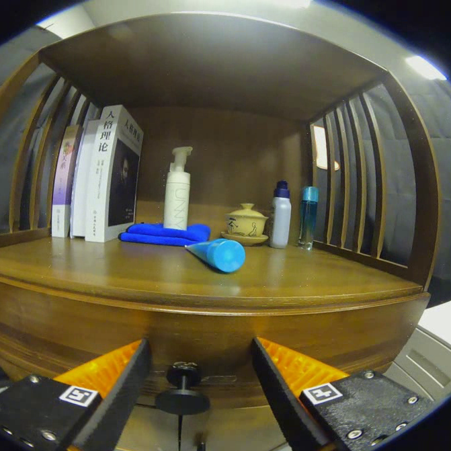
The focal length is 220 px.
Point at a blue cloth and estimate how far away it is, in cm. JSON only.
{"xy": [142, 232], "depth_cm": 34.3}
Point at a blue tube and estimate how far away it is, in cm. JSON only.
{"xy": [220, 253], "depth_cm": 19.9}
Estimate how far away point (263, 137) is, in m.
0.442
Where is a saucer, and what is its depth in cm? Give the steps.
Pixel: (250, 240)
Opposite edges: (221, 237), (263, 241)
Span in the image = sqrt((263 - 221)^2 + (241 - 237)^2) = 42 px
Real span ≈ 7.5 cm
Depth = focal length * real span / span in the image = 220 * 7.5 / 42 = 39.3 cm
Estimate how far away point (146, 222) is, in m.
0.479
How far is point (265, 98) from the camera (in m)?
0.341
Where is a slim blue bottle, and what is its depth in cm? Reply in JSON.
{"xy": [310, 190], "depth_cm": 37.7}
